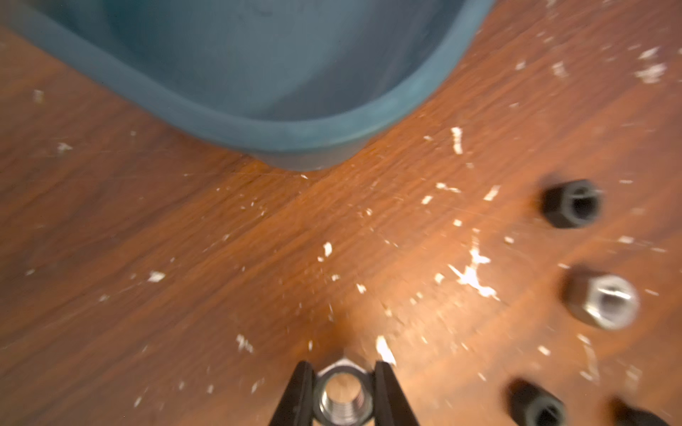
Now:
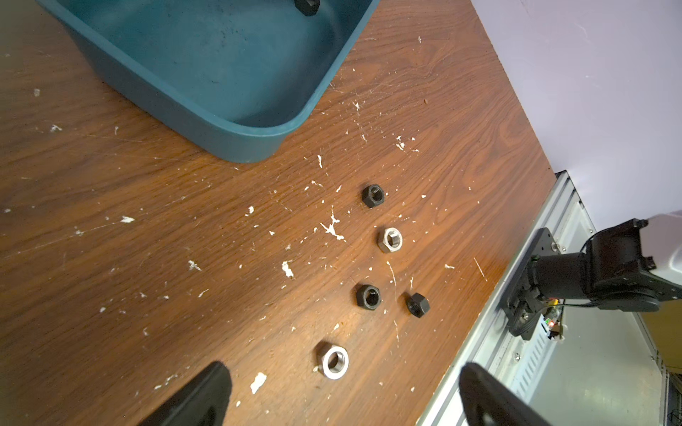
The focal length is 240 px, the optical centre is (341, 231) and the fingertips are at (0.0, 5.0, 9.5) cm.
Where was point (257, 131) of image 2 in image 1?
[311, 133]
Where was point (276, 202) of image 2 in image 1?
[370, 233]
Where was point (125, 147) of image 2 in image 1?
[147, 162]
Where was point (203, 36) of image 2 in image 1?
out of view
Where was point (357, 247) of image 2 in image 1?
[520, 309]
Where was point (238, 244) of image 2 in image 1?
[307, 309]
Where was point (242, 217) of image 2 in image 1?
[313, 263]
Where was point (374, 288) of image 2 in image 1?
[552, 400]
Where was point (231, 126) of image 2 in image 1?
[253, 134]
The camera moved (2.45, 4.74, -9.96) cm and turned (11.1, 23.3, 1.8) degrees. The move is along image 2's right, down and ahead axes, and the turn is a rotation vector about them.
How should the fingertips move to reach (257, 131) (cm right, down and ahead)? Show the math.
In image 1: (311, 133)
Lens distortion: small
Without the rotation = (311, 133) rotated by (-11.1, -23.3, -1.8) degrees = (203, 177)
Parallax in x = 203 - 257 = -54 px
Pixels from centre = 203 - 341 = -138 px
Depth = (focal length * move right - pixels from centre * move ahead) / parallax = (240 * 2.45 - (-138) * (-9.96)) / (-54) = (588 - 1374.48) / (-54) = -786.48 / (-54) = 14.6 cm
Right of the camera ~ -5.1 cm
Down from the camera ~ -5.6 cm
Offset = (right, down, depth) - fingertips = (-5.1, -5.6, 14.6) - (0.0, 5.0, 9.5) = (-5.1, -10.6, 5.1) cm
Between the fingers? no
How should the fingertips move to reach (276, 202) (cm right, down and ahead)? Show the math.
In image 1: (370, 233)
Lens distortion: small
Without the rotation = (370, 233) rotated by (-11.1, -23.3, -1.8) degrees = (270, 282)
Parallax in y = 282 - 202 = 80 px
Pixels from centre = 282 - 231 = 51 px
Depth = (focal length * move down - pixels from centre * move ahead) / parallax = (240 * 4.74 - 51 * (-9.96)) / 80 = (1137.6 - (-507.96)) / 80 = 1645.56 / 80 = 20.6 cm
Right of the camera ~ -5.6 cm
Down from the camera ~ -2.3 cm
Offset = (right, down, depth) - fingertips = (-5.6, -2.3, 20.6) - (0.0, 5.0, 9.5) = (-5.6, -7.3, 11.1) cm
Between the fingers? no
